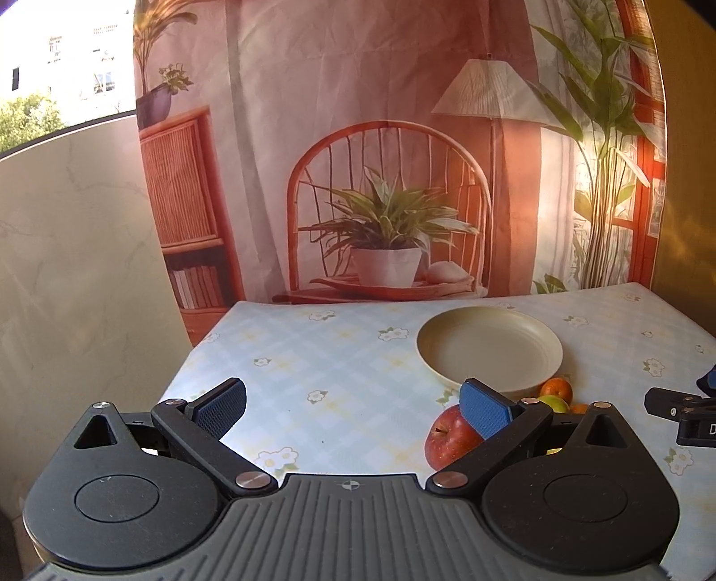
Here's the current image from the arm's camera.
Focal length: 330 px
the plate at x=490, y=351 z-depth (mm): 415
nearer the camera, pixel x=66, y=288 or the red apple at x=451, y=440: red apple at x=451, y=440
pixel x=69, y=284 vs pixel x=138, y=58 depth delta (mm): 184
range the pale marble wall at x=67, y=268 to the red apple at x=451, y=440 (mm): 948
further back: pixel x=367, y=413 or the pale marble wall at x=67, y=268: pale marble wall at x=67, y=268
